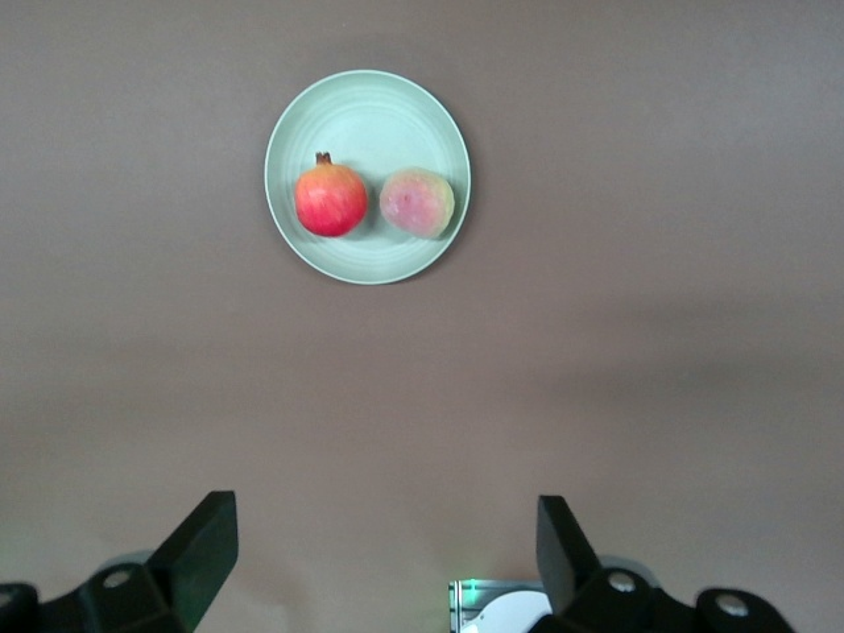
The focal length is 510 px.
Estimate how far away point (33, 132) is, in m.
0.592
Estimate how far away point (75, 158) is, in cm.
59.6
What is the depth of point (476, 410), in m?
0.645
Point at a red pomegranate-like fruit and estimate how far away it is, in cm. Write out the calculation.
Location: (330, 194)
Opposite edges: (298, 178), (360, 220)
Span in pixels = √((360 − 298)² + (220 − 178)²) = 75 px
Actual span ≈ 7.6 cm
Depth = focal length × actual span ÷ span in pixels = 510 × 7.6 ÷ 75 = 51.7 cm
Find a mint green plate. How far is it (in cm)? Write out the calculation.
Location: (379, 124)
Opposite edges: (367, 70), (367, 284)
Span in pixels = 284 − 70 = 214 px
Actual span ≈ 23.2 cm
Depth = focal length × actual span ÷ span in pixels = 510 × 23.2 ÷ 214 = 55.3 cm
